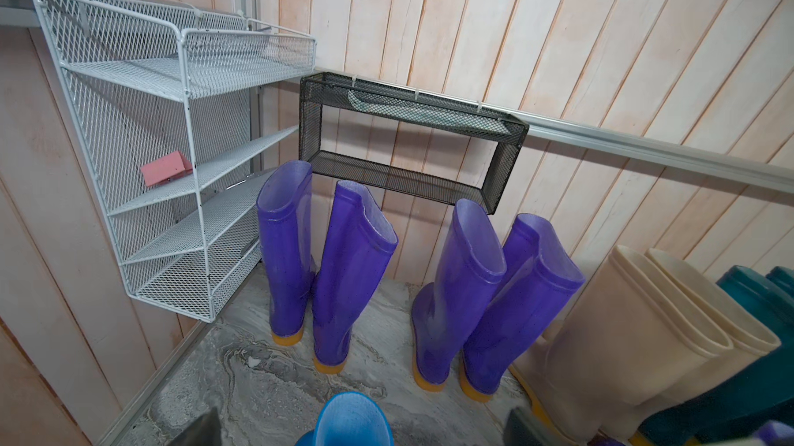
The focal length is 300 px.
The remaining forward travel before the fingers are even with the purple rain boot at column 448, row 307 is 262 millimetres.
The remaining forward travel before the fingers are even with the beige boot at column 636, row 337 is 203 millimetres.
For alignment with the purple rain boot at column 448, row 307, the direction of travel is right.
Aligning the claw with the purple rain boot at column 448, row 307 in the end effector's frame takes 114 millimetres to the right and 152 millimetres down.
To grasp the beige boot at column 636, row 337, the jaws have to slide right.
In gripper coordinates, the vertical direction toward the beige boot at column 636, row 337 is down.
